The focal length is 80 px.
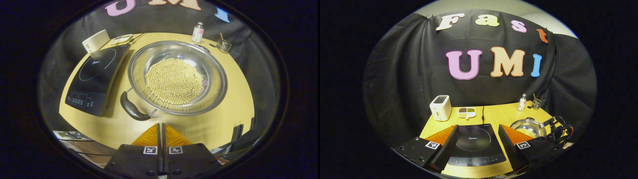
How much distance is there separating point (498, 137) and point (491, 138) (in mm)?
62

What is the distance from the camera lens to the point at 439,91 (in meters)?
0.687

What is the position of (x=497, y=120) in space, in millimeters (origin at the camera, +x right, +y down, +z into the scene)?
(143, 253, 564)

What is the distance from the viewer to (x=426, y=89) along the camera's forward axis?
2.141ft

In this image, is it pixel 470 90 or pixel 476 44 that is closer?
pixel 476 44

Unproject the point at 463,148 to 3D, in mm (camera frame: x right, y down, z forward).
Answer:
(-79, 318, 287)

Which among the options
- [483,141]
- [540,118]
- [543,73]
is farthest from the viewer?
[543,73]

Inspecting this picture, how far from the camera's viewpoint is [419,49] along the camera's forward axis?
19.82 inches

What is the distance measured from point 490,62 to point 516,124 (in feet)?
1.844

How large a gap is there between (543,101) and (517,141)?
1145mm

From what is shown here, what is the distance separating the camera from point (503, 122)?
530mm

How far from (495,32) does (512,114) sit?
2.745ft

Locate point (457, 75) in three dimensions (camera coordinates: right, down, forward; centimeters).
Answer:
(-18.8, -14.9, 65.1)

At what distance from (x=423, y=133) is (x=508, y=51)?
974 millimetres

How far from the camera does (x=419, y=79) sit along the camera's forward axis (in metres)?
0.615

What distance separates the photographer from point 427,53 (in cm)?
54.3

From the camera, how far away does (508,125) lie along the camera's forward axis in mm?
500

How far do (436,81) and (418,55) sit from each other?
1.223 feet

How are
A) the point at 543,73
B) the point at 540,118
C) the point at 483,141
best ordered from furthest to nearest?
1. the point at 543,73
2. the point at 540,118
3. the point at 483,141

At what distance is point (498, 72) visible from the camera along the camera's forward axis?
0.641 m

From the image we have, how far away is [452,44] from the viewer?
0.535 m

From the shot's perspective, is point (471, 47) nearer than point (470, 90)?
Yes
